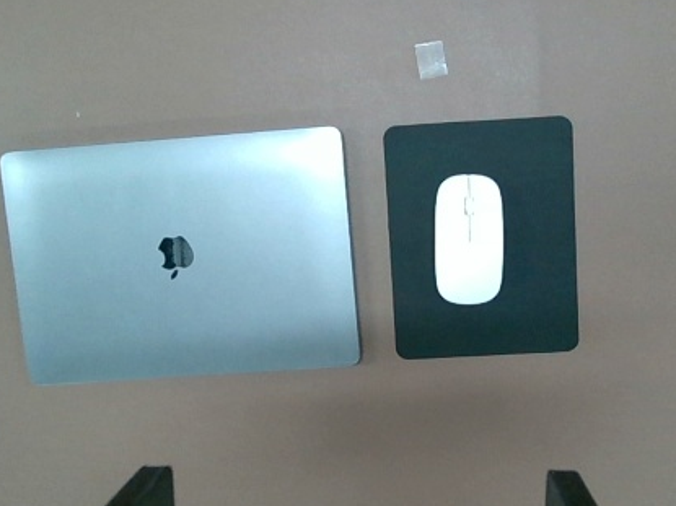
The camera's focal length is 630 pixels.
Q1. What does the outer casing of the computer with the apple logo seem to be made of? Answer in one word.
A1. metal

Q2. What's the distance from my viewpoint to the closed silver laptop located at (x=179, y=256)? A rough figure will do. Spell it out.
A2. twenty-three inches

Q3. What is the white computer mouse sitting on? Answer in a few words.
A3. a dark mouse pad

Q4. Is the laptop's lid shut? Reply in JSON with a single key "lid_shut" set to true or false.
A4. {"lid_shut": true}

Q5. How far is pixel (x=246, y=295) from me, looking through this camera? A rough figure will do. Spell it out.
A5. twenty-two inches

